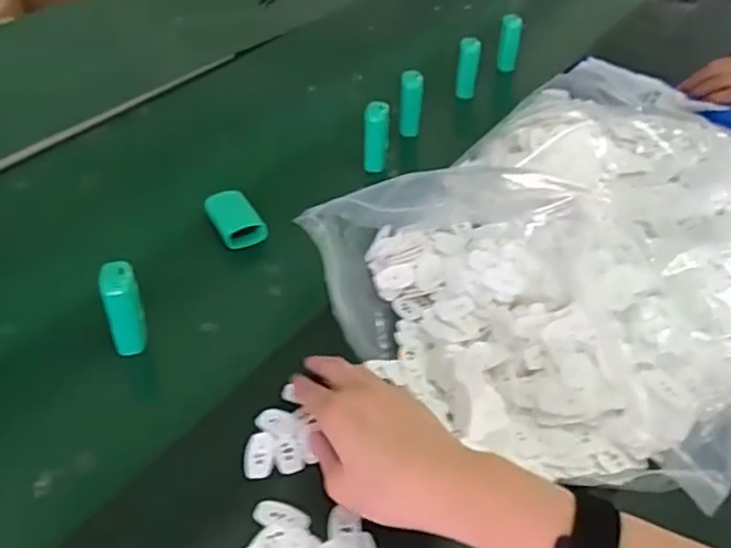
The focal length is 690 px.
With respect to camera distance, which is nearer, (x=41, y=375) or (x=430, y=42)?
(x=41, y=375)

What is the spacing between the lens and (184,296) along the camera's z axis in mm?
613

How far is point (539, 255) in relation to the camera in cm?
54.4

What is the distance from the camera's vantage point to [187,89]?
0.85 meters

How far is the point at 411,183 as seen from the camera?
0.54 metres

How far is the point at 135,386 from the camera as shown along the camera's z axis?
1.803 ft

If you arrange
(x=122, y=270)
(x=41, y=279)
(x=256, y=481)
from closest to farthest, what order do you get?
(x=256, y=481) < (x=122, y=270) < (x=41, y=279)

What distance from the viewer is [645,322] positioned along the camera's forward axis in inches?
19.14

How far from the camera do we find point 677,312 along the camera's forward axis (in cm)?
48.8

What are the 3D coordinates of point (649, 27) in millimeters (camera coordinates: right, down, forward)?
(438, -381, 1069)

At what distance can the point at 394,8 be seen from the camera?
1.09m

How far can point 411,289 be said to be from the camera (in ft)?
1.80

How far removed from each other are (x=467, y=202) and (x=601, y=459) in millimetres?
247

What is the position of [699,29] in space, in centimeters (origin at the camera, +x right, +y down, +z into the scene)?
(50.0, -36.7, 103.9)

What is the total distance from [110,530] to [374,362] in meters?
0.20

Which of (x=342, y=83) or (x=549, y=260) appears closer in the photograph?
(x=549, y=260)

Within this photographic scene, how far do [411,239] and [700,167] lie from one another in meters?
0.25

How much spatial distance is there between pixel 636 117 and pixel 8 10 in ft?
4.15

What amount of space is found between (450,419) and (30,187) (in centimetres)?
48.7

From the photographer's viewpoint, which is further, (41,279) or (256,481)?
(41,279)

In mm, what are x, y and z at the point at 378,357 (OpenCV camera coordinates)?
(9, 59, 491)

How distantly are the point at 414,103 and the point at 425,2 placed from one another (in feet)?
1.48

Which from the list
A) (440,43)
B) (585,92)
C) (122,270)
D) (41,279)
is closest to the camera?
(122,270)
